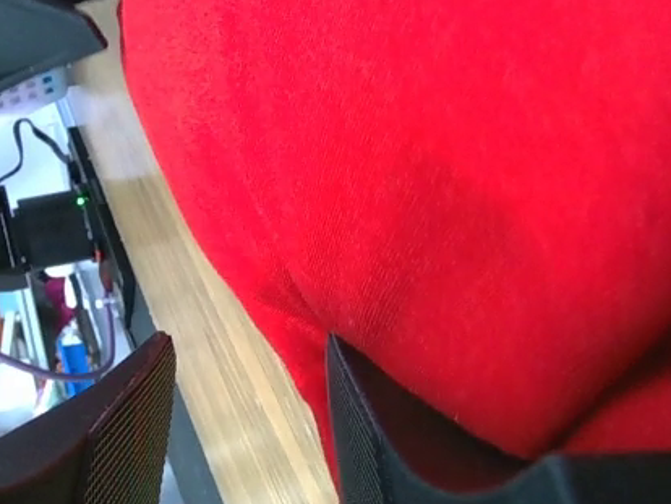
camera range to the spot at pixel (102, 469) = 8.2 centimeters
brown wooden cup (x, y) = Not in the image
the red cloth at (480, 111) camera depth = 9.7 centimeters
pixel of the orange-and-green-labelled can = Not in frame
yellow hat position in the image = Not in the image
